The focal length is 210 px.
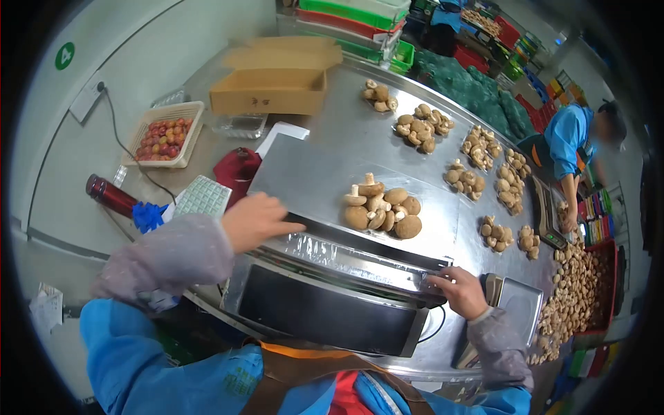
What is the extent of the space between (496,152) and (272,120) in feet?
3.14

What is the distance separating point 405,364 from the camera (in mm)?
485

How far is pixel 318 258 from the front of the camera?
399 millimetres

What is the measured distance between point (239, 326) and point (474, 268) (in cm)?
73.9

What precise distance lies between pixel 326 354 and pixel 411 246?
11.50 inches

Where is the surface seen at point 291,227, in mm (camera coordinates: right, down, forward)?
(-68, 39, 332)

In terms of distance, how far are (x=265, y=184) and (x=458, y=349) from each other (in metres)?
0.76

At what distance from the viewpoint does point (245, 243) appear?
293 mm

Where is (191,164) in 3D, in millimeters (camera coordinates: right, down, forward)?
(-491, -132, 604)

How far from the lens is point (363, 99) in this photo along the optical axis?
740mm

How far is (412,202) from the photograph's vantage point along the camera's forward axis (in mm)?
426

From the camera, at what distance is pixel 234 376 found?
14.8 centimetres

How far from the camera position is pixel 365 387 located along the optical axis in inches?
7.80

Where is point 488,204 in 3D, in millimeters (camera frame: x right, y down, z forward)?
(617, 7, 684)

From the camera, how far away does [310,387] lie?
0.17 m

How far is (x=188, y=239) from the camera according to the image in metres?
0.23
